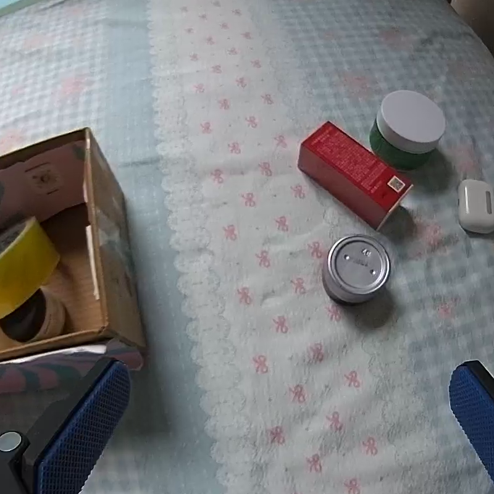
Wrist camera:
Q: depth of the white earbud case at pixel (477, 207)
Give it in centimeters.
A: 35.0 cm
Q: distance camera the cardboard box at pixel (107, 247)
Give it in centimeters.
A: 24.8 cm
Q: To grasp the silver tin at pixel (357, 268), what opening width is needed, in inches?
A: 2.2 in
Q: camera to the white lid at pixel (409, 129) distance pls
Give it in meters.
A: 0.337 m
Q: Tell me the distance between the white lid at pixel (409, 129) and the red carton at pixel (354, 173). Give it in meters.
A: 0.073 m
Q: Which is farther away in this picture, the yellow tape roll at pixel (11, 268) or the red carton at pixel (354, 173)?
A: the red carton
